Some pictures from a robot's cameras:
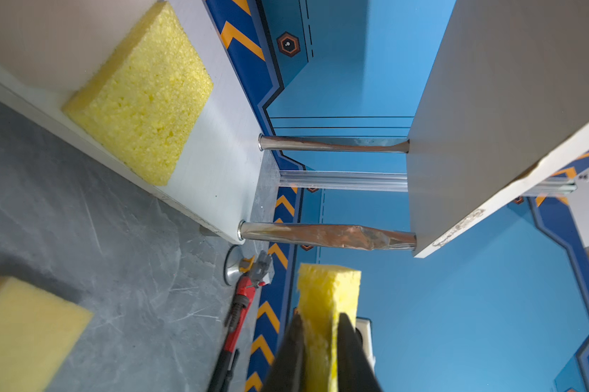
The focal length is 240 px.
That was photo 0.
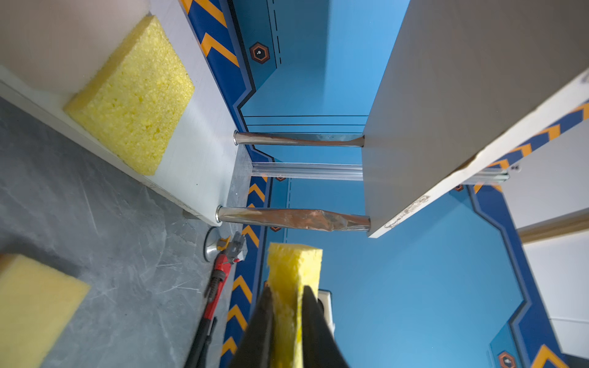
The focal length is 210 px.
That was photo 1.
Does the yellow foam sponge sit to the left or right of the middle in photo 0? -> Left.
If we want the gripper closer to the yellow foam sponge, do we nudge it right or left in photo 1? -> Left.
